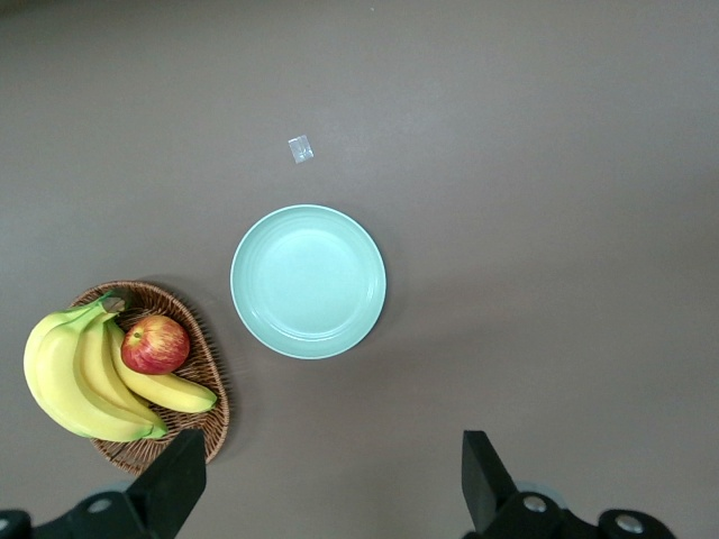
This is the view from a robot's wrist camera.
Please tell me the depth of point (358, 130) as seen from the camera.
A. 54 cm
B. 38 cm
A.
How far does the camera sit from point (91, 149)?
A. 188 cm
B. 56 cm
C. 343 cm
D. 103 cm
B.
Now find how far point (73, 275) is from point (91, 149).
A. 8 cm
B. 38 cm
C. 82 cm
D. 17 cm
D.
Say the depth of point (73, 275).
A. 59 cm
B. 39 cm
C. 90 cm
A.
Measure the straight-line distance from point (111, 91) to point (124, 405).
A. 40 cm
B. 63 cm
A.
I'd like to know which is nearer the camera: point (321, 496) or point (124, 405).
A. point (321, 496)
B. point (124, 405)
B.
